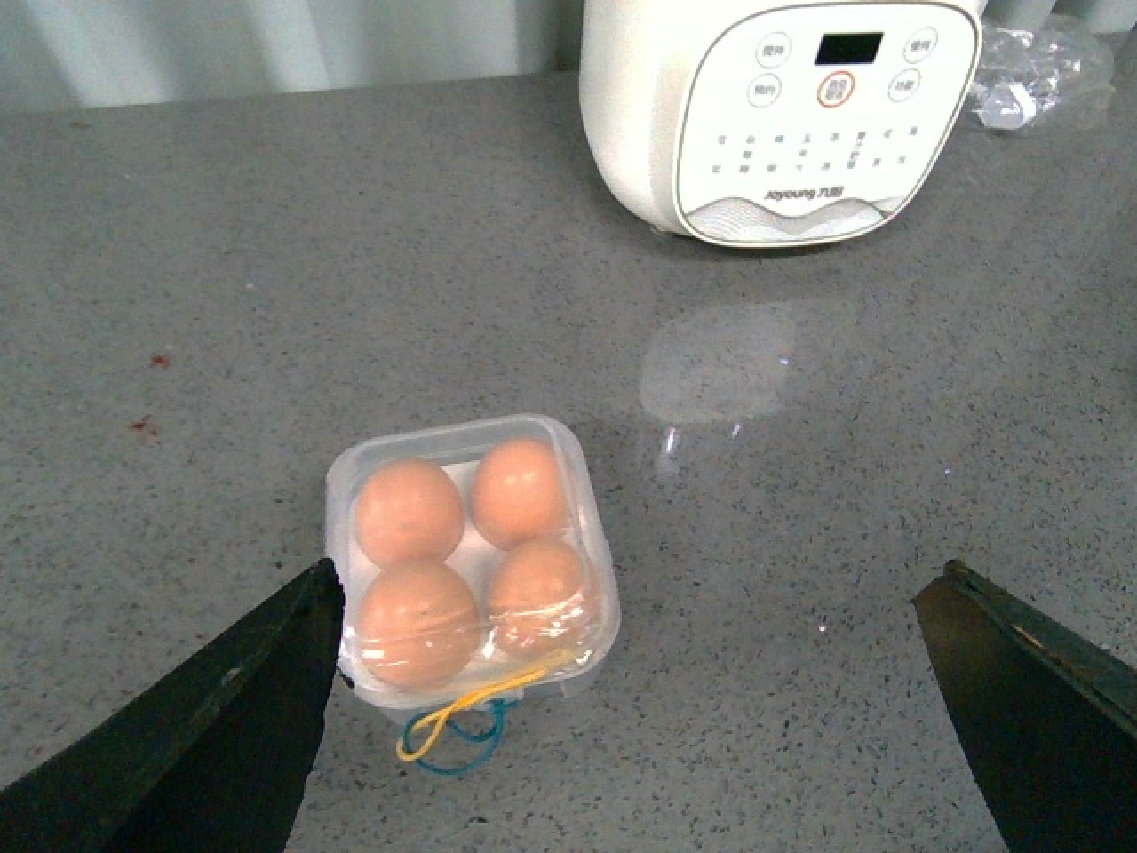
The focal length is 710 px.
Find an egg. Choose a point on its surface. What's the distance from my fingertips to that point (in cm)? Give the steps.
Where the fingertips would meet: at (629, 586), depth ≈ 10.2 cm
Egg: at (409, 507), depth ≈ 26.0 cm
Ahead = object depth − fingertip depth = 26.0 − 10.2 = 15.8 cm
Right of the fingertips ≈ -6.7 cm
Down from the fingertips ≈ 0.4 cm
Distance = √(ahead² + right² + down²) = √(15.8² + (-6.7)² + 0.4²) = 17.2 cm
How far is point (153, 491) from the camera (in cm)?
32.8
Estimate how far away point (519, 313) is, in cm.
41.0
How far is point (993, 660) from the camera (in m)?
0.085
